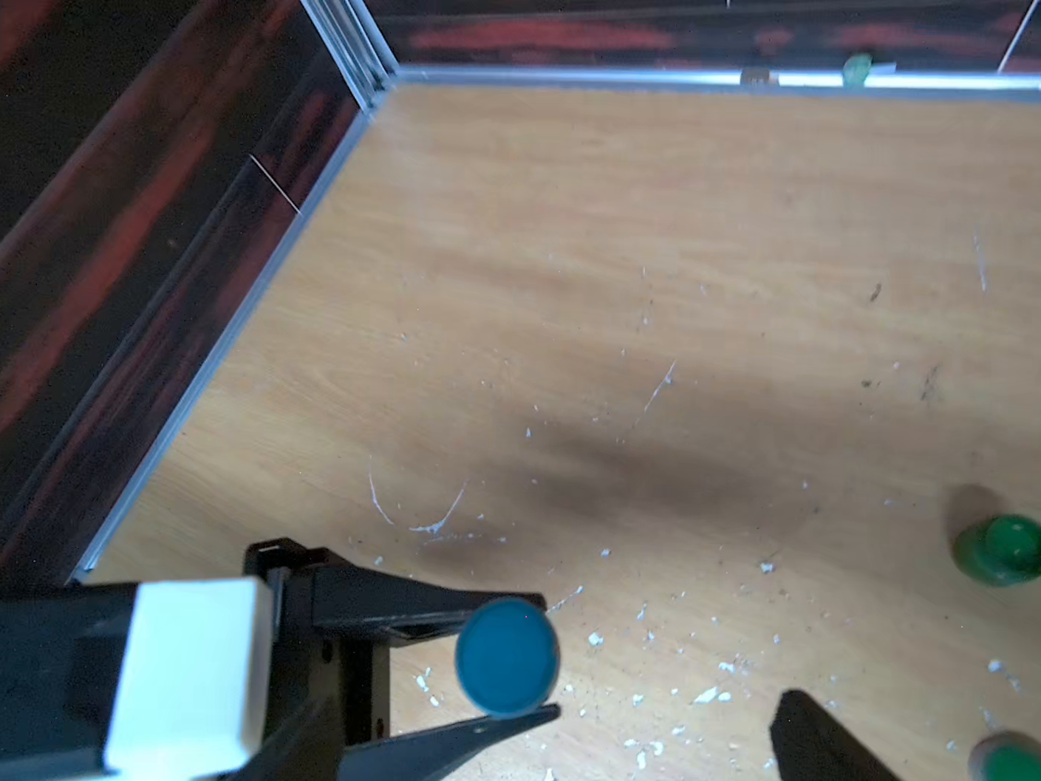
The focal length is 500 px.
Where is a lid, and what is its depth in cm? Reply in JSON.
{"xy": [508, 656], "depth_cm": 15.2}
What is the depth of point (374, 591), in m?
0.175
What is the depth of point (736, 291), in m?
0.396
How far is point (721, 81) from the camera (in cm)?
50.1
